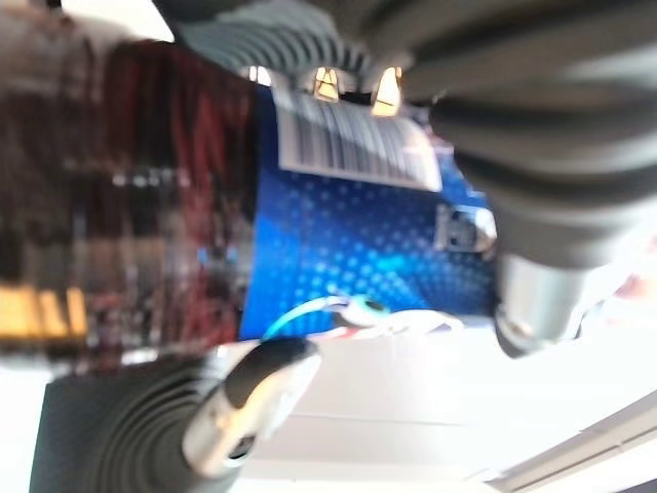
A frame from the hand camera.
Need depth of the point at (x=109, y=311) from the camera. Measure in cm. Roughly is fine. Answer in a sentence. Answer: The range from the camera to the point at (x=109, y=311) is 6 cm.
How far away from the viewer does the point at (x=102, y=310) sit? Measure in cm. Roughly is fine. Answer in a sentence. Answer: The point at (x=102, y=310) is at a depth of 6 cm.
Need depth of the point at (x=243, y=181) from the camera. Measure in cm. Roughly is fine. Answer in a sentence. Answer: In this image, the depth of the point at (x=243, y=181) is roughly 6 cm.
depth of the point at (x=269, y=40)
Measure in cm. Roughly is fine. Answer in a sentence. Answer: From the lens, the point at (x=269, y=40) is about 7 cm away.
